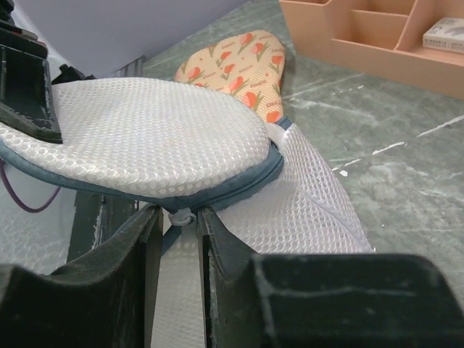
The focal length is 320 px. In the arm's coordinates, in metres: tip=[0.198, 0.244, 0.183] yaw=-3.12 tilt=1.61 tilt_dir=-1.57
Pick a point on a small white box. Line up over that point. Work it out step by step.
Small white box: at (459, 35)
Going straight down, the gripper lands at: (180, 212)
Error right in the image ≈ 0.230 m
Error up in the image ≈ 0.214 m
Image right, in the arm's axes = (cos(yaw), sin(yaw)) = (cos(-3.12), sin(-3.12)) = (-1.000, -0.022)
Image up, in the arm's axes = (-sin(yaw), cos(yaw)) = (0.022, -1.000)
Move = error right × image right + error up × image up = 0.230 × (-1.000, -0.022) + 0.214 × (0.022, -1.000) = (-0.225, -0.219) m
Target = tip + move = (0.198, 0.244) + (-0.225, -0.219) = (-0.027, 0.025) m
Length of the move = √((-0.225)² + (-0.219)²) = 0.314 m
Lined up to begin with (within 0.02 m)? 0.314 ≥ 0.02, so no
